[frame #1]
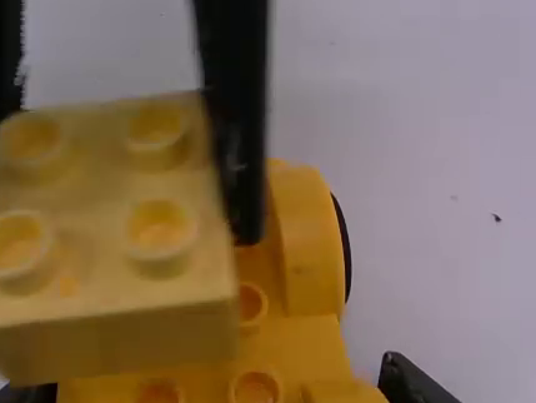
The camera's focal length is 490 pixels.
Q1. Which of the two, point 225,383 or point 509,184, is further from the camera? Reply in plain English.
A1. Point 509,184.

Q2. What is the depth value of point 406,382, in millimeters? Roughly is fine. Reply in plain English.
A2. I'd say 81 mm.

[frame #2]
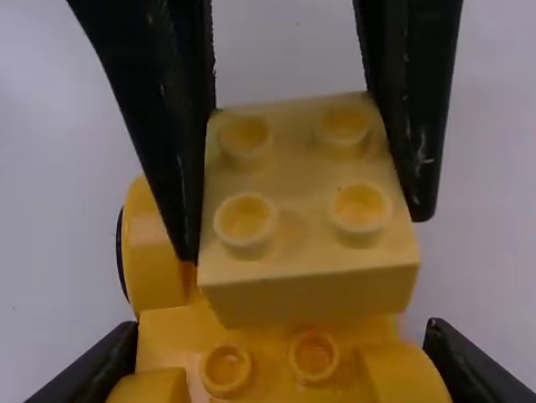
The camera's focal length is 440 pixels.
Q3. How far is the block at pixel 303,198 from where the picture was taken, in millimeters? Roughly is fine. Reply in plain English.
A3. Looks like 71 mm.

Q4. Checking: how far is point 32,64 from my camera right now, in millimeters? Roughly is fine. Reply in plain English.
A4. Roughly 187 mm.

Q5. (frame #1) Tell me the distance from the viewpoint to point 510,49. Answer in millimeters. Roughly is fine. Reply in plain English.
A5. Point 510,49 sits about 187 mm away.

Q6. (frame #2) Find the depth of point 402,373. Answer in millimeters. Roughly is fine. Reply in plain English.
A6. The camera is 71 mm from point 402,373.

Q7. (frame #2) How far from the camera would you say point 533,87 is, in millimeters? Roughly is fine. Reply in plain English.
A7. I'd estimate 150 mm.

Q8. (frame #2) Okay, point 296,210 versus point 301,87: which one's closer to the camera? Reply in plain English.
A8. Point 296,210 sits closer.

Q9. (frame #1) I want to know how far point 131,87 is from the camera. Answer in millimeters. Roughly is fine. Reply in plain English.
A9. That's 163 mm.

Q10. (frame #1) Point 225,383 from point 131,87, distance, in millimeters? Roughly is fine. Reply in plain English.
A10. Roughly 115 mm in a straight line.

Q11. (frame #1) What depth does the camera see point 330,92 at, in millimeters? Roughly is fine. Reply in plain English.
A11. Somewhere near 167 mm.

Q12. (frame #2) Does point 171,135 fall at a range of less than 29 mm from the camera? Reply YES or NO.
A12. NO

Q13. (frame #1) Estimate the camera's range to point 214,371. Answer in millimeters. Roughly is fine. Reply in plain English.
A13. Approximately 81 mm.

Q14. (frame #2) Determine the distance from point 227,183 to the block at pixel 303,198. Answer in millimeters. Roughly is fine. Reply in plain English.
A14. That's roughly 13 mm.

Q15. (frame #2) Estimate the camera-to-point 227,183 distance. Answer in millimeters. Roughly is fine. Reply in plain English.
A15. It's about 75 mm away.

